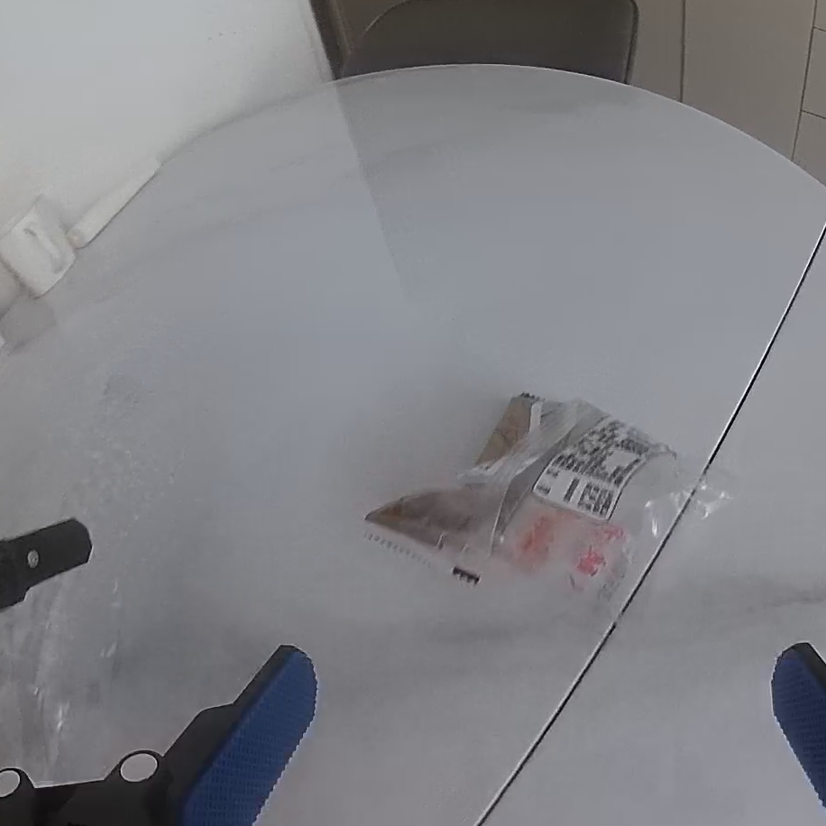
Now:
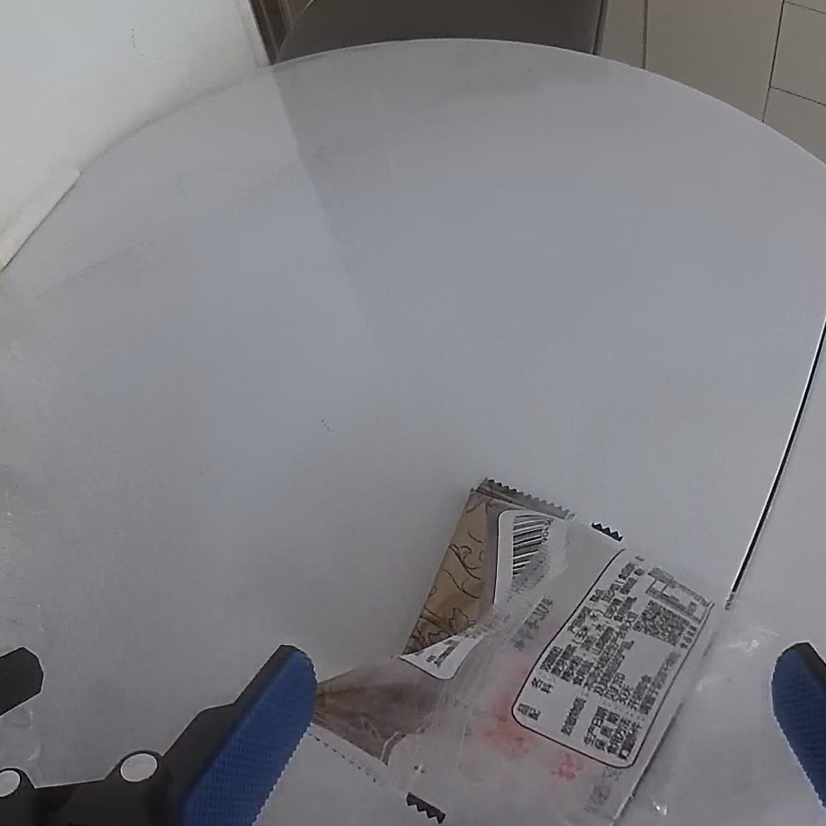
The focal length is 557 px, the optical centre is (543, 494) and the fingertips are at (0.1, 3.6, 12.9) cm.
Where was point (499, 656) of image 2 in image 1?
[528, 467]
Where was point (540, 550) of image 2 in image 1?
[559, 416]
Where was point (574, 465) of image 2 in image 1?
[584, 386]
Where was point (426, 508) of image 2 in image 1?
[469, 413]
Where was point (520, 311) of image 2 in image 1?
[546, 286]
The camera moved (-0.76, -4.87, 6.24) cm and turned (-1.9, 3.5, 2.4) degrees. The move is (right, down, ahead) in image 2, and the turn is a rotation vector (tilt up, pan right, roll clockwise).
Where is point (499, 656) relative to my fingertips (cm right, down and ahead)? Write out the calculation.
Same point in image 1: (528, 467)
Lens distortion: small
Without the rotation = (528, 467) rotated by (1.9, -3.5, -2.4) degrees = (492, 450)
Shift in y = 450 - 656 = -206 px
Pixels from centre = 450 - 494 = -44 px
Depth = (focal length * move down - pixels from centre * move ahead) / shift = (557 * (-4.87) - (-44) * 6.24) / (-206) = (-2712.59 - (-274.56)) / (-206) = -2438.03 / (-206) = 11.8 cm
Right of the camera = (x - centre x) * depth / focal length = (499 - 543) * 11.8 / 557 = -0.9 cm
Down from the camera = (y - centre y) * depth / focal length = (656 - 494) * 11.8 / 557 = 3.4 cm
Offset = (right, down, depth) - fingertips = (-0.9, 3.4, 11.8) - (0.1, 3.6, 12.9) = (-1.0, -0.2, -1.1) cm
Would closing now pinch that exact spot? yes
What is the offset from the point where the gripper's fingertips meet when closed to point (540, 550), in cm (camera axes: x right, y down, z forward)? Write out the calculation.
Same point in image 1: (559, 416)
Lens distortion: small
Without the rotation = (559, 416) rotated by (1.9, -3.5, -2.4) degrees = (521, 397)
Shift in y = 397 - 550 = -153 px
Pixels from centre = 397 - 494 = -97 px
Depth = (focal length * move down - pixels from centre * move ahead) / shift = (557 * (-4.87) - (-97) * 6.24) / (-153) = (-2712.59 - (-605.28)) / (-153) = -2107.31 / (-153) = 13.8 cm
Right of the camera = (x - centre x) * depth / focal length = (540 - 543) * 13.8 / 557 = -0.1 cm
Down from the camera = (y - centre y) * depth / focal length = (550 - 494) * 13.8 / 557 = 1.4 cm
Offset = (right, down, depth) - fingertips = (-0.1, 1.4, 13.8) - (0.1, 3.6, 12.9) = (-0.2, -2.2, 0.9) cm
Would closing now pinch that exact spot? no
